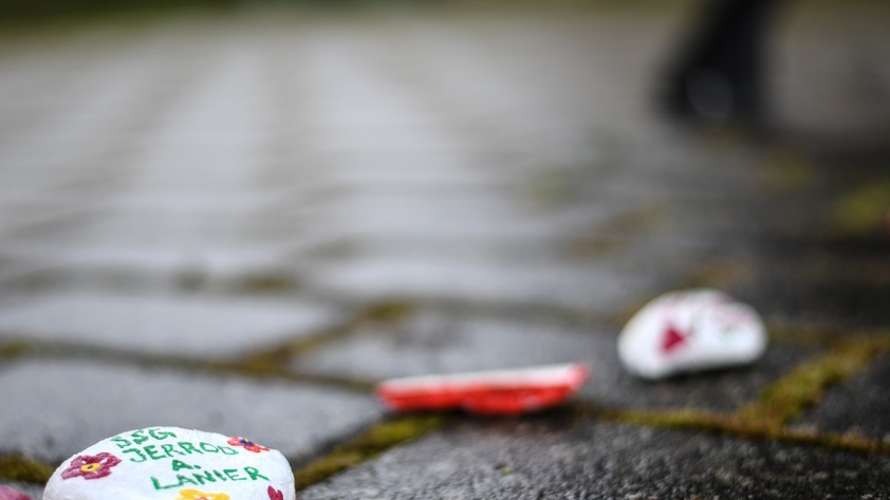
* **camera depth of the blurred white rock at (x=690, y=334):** 27 inches
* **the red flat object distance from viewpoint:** 26 inches
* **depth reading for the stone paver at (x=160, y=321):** 33 inches
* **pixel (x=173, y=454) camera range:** 21 inches
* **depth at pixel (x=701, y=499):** 22 inches
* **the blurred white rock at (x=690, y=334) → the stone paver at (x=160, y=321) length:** 11 inches
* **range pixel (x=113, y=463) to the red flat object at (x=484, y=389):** 7 inches
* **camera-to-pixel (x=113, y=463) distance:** 21 inches
